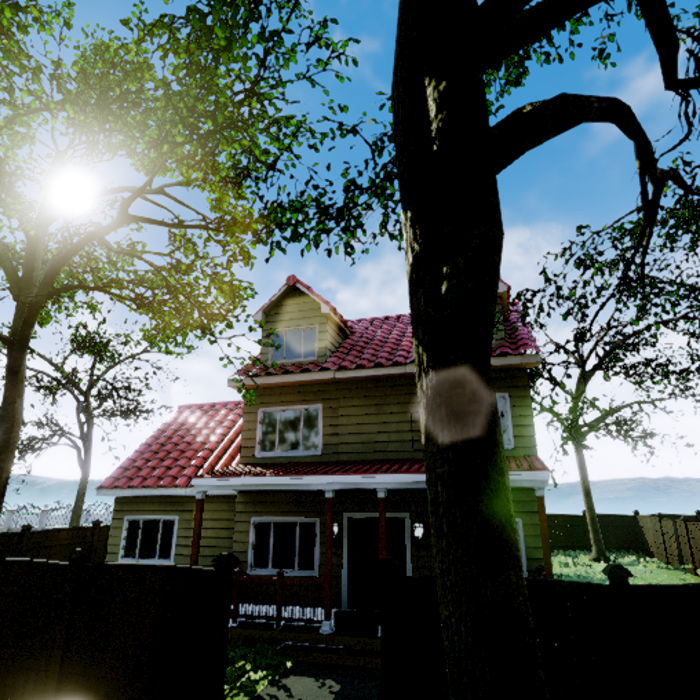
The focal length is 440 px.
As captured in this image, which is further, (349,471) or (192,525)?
(192,525)

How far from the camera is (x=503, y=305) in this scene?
40.4 ft

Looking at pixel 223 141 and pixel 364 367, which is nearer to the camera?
pixel 223 141

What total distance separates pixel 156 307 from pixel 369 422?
29.9 ft

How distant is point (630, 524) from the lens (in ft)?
72.8

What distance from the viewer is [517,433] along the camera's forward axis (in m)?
10.6

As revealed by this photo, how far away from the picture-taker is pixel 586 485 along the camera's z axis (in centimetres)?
2036

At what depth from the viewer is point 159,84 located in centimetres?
856

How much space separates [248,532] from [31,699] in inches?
213

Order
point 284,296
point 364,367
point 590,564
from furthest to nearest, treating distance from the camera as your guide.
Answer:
point 590,564 → point 284,296 → point 364,367

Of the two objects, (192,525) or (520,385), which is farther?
(192,525)

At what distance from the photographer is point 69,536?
1668 cm

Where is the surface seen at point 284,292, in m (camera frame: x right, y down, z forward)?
(-1.99, -1.76, 13.78)

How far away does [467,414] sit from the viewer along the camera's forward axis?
2767 millimetres

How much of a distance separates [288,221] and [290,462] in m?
7.21

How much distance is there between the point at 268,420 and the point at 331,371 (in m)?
2.49

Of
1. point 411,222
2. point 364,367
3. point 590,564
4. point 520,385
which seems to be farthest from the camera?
point 590,564

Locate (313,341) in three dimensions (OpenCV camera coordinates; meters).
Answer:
(-1.05, -0.26, 13.18)

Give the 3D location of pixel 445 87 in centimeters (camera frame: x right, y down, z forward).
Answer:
(54, -145, 244)

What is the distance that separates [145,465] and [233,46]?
12.8 meters

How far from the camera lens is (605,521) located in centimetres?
2261

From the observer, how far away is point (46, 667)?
7176 mm

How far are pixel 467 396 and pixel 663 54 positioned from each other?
131 inches
